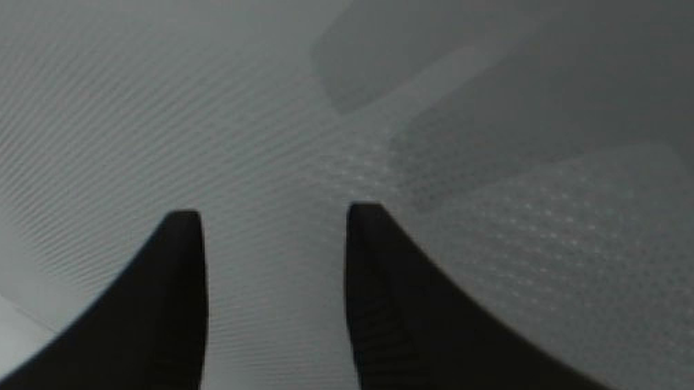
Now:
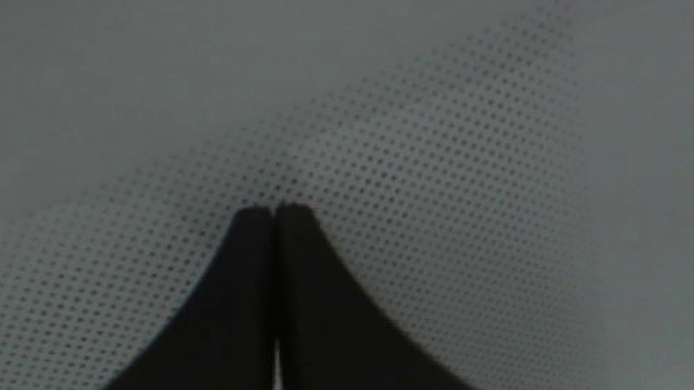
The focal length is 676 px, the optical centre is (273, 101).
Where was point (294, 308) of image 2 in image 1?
on the gripper
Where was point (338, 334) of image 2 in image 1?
on the gripper
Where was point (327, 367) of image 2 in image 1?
on the gripper
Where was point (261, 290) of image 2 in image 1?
on the gripper
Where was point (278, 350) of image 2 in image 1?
on the gripper
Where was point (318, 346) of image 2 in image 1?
on the gripper
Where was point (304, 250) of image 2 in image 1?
on the gripper
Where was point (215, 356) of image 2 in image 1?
on the gripper
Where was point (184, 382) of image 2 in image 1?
on the gripper
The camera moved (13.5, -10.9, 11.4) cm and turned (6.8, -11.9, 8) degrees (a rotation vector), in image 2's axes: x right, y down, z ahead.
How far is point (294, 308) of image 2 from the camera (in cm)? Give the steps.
Match in image 1: it moves with the camera, so can't triangulate
Depth by eye ≈ 8.6 cm
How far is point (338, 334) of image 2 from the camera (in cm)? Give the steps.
Match in image 1: it moves with the camera, so can't triangulate
Depth by eye ≈ 7.8 cm
